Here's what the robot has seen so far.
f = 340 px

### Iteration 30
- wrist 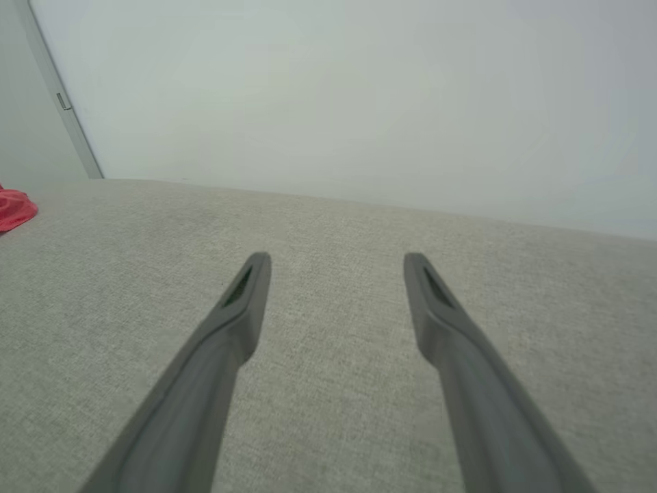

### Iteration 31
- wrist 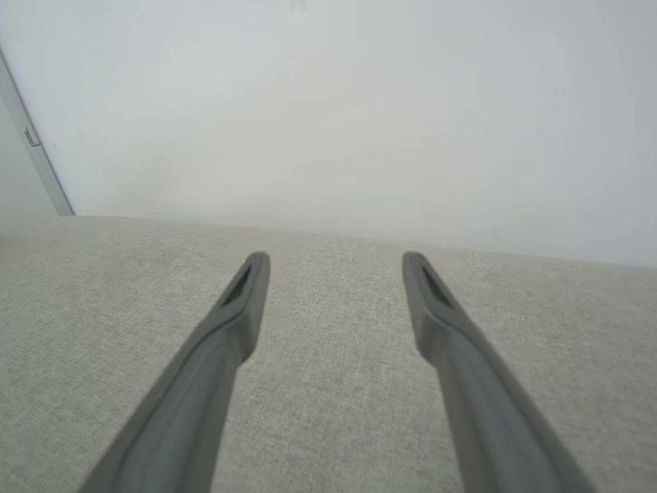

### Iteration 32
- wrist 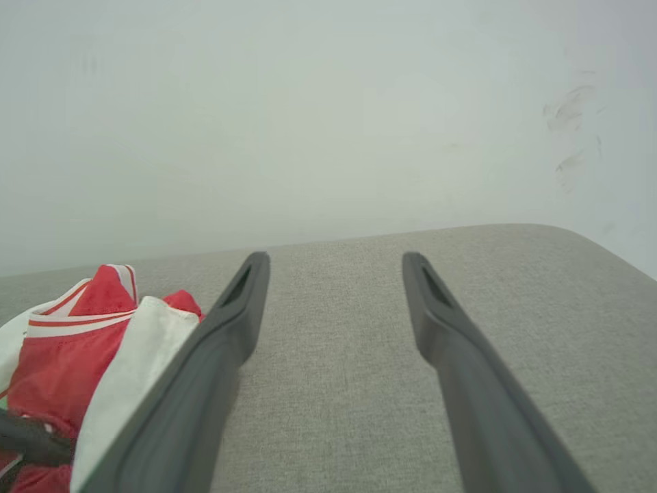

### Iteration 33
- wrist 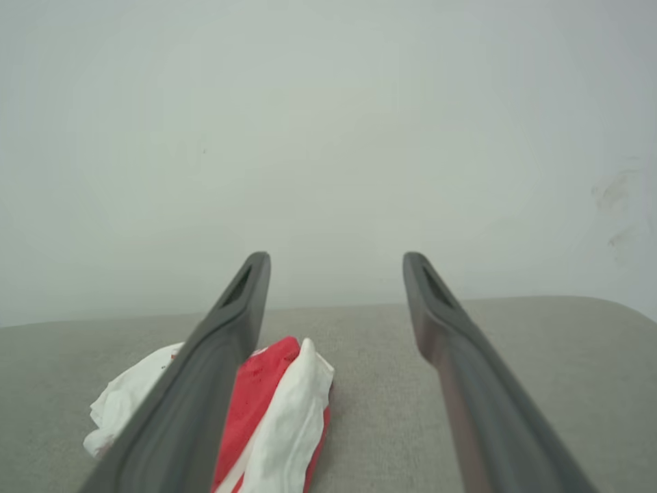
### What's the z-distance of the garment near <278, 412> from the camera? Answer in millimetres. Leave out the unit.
233

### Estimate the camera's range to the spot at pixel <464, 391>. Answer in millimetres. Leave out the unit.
67

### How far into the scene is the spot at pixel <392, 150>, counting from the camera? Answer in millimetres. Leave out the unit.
583

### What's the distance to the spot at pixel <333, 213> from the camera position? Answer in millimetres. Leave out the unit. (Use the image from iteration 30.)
351

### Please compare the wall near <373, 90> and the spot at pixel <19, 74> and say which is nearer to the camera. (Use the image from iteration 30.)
wall near <373, 90>

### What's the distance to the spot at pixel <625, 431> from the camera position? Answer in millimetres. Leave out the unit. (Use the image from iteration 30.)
139

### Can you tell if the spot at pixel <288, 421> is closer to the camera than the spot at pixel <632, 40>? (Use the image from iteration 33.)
Yes

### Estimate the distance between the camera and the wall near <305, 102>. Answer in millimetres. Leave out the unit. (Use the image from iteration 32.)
509

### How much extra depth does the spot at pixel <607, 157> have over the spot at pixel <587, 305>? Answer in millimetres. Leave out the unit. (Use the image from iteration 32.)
265

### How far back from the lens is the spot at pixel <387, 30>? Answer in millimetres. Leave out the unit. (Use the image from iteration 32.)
467

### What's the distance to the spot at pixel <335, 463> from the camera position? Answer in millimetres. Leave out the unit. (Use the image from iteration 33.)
259

